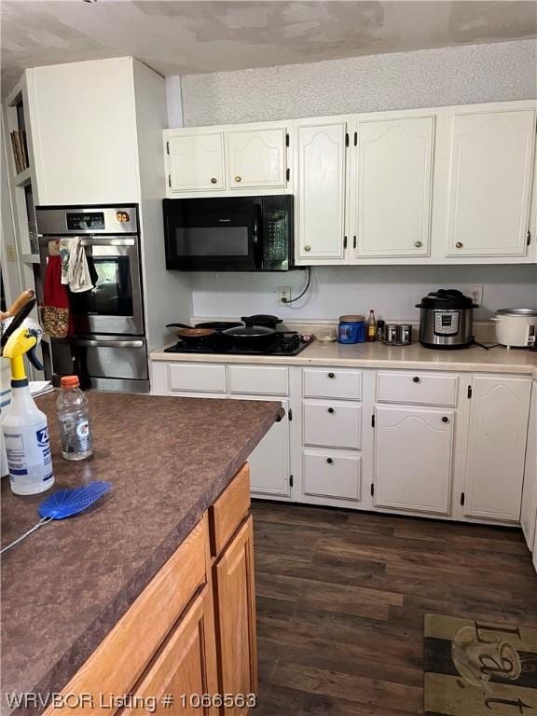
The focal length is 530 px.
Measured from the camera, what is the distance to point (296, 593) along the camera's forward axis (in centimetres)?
224

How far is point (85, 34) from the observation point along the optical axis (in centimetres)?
246

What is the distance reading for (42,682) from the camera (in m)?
0.65

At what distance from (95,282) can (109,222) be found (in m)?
0.35

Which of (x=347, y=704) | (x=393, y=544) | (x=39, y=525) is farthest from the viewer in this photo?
(x=393, y=544)

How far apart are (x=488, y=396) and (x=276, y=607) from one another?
1.37 m

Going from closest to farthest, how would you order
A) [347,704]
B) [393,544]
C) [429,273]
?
[347,704], [393,544], [429,273]

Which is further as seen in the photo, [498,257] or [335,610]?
[498,257]

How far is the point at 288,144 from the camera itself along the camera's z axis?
2871 millimetres

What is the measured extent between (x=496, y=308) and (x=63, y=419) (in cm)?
256

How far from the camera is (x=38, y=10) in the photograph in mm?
2217

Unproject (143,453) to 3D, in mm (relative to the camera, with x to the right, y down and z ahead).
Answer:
(-314, 239, 1321)

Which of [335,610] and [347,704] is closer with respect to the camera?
[347,704]

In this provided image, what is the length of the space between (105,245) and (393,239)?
1.58m

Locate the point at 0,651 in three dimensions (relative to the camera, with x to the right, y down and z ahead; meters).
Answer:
(-0.35, 0.38, 0.69)

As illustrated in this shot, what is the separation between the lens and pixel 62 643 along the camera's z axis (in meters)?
0.70

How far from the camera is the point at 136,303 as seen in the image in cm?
296

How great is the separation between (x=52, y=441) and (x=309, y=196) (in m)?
2.02

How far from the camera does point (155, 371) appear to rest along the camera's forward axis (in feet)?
9.86

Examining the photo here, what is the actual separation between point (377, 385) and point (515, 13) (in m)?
1.78

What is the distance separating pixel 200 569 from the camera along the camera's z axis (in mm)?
1176

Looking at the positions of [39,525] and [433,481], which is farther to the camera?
[433,481]

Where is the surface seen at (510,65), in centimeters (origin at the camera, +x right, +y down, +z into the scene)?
(125, -151, 272)
